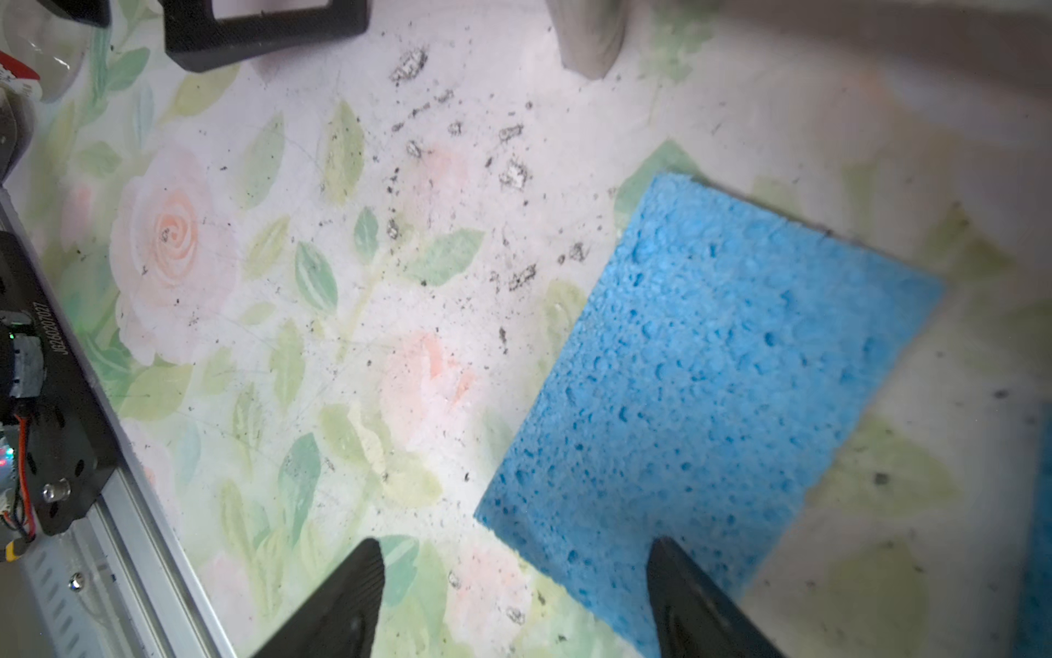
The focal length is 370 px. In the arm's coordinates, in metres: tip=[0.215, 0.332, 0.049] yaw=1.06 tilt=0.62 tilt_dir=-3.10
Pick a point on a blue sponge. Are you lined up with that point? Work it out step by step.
Blue sponge: pixel (743, 330)
Spot straight below the gripper: (539, 520)
Gap right in the image ≈ 0.058 m
Gap up in the image ≈ 0.056 m
Image right, in the arm's axes = (cos(yaw), sin(yaw)) = (cos(1.06), sin(1.06)) = (0.489, 0.872)
Image up, in the arm's axes = (-sin(yaw), cos(yaw)) = (-0.872, 0.489)
Move = gap right × image right + gap up × image up = 0.058 × (0.489, 0.872) + 0.056 × (-0.872, 0.489) = (-0.020, 0.078) m
Goal = tip + move = (0.215, 0.332) + (-0.020, 0.078) = (0.195, 0.410) m
Distance to move = √((-0.020)² + 0.078²) = 0.081 m
Lined up (within 0.02 m)? 0.081 ≥ 0.02, so no
